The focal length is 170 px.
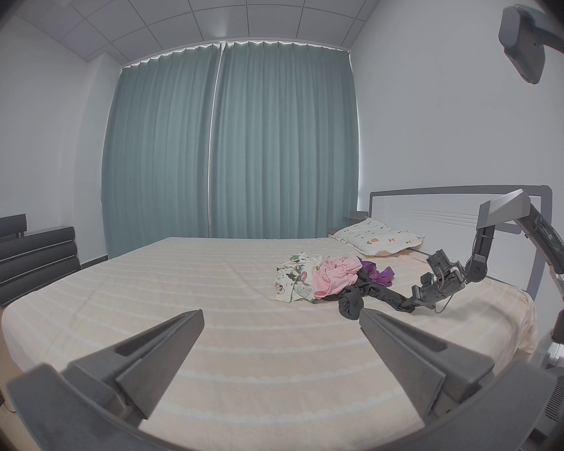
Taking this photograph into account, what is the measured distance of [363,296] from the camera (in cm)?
54.2

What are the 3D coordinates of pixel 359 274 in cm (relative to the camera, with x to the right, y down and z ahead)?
(30.2, 18.8, 61.4)

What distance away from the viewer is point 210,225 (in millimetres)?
1808

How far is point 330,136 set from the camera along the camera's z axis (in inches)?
71.47

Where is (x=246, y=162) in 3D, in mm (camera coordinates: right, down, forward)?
(-384, -684, 1767)

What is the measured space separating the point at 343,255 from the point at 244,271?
23.92 inches

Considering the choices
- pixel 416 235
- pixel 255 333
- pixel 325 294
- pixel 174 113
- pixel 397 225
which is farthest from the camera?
pixel 174 113

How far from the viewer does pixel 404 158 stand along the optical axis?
1.128 meters

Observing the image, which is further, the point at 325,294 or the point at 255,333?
the point at 325,294

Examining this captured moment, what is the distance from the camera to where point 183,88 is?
1564mm

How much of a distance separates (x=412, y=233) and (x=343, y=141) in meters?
1.336

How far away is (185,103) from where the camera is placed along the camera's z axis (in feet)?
5.243

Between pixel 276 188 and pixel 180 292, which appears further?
pixel 276 188

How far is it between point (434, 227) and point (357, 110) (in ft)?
5.523

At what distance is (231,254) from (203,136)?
145.7 cm

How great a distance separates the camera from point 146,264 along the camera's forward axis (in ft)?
2.433

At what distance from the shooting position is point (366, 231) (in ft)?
4.327

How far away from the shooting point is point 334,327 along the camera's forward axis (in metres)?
0.396

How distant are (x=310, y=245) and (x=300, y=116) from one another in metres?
1.470

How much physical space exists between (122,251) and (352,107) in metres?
3.555

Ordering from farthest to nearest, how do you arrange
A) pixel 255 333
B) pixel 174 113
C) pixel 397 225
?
1. pixel 174 113
2. pixel 397 225
3. pixel 255 333

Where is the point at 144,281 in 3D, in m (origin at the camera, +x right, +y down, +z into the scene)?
(-0.566, 0.228, 0.562)
